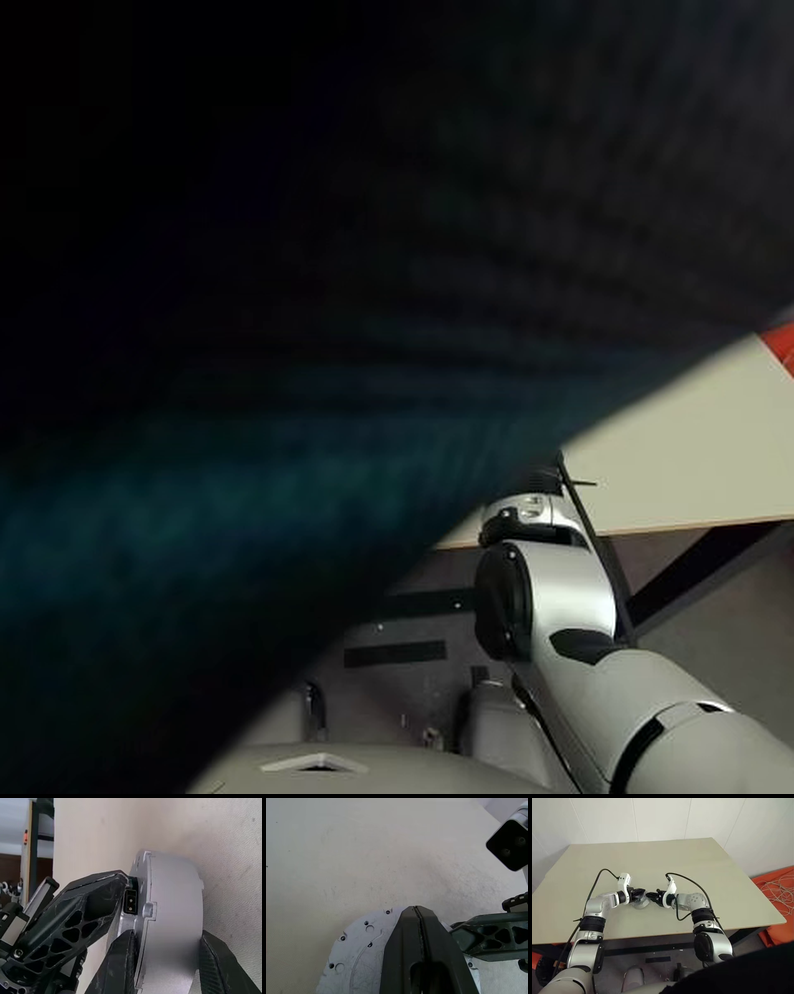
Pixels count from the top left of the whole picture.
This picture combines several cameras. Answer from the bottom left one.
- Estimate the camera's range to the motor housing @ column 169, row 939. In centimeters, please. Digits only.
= 9.0
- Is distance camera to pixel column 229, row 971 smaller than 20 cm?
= Yes
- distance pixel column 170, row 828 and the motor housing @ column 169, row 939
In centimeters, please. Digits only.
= 10.0
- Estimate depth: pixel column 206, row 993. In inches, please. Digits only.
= 3.1
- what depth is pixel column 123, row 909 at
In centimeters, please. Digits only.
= 10.9
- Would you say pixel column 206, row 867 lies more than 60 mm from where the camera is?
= Yes
